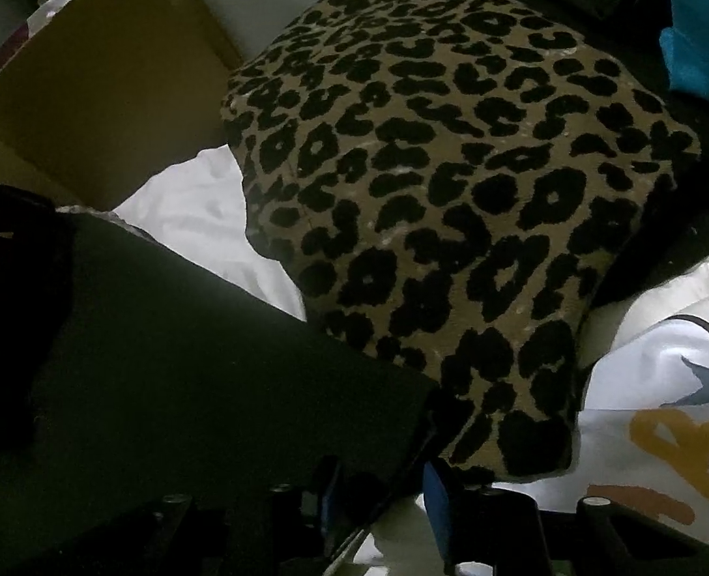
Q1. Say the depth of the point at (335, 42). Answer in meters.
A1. Somewhere near 0.255 meters.

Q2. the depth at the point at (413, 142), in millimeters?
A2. 195 millimeters.

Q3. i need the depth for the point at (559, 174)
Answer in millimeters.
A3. Maybe 162 millimeters.

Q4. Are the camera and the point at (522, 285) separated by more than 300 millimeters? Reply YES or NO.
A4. NO

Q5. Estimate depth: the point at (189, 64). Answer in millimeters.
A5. Looks like 366 millimeters.

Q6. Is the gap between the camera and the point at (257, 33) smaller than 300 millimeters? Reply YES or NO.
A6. NO

